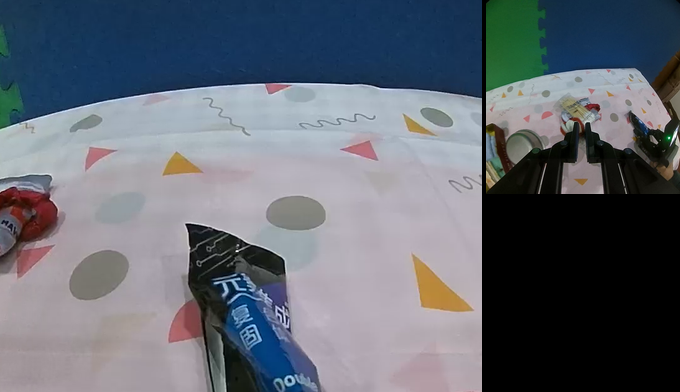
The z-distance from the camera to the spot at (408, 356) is 4.9 inches.
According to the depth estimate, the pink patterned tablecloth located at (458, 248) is 6.8 inches from the camera.
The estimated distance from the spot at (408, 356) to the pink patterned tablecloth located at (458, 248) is 3.0 inches.
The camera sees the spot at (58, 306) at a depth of 6.2 inches.
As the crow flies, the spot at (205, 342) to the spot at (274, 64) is 11.8 inches.
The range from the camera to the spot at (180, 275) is 6.6 inches.
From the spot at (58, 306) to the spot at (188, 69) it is 10.9 inches.
